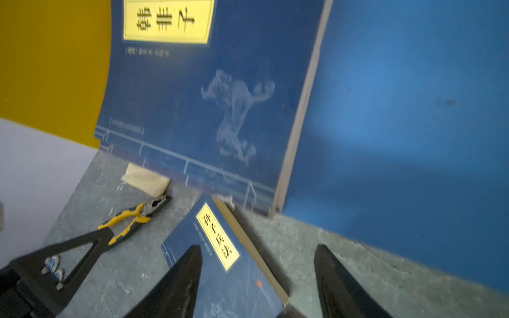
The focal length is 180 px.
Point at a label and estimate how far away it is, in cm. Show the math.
Position in the image: (225, 250)
Opposite edges: (202, 208), (233, 263)
Apparent span = sqrt((233 - 202)^2 + (263 - 208)^2) = 63 px
True span: about 9.1 cm
Distance from the camera = focal length * true span / apparent span = 180 * 9.1 / 63 = 26.0 cm
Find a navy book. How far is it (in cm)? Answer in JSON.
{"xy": [213, 64], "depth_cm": 12.1}
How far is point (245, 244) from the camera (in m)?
0.25
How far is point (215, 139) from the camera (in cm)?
11.5
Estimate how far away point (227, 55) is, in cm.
11.7
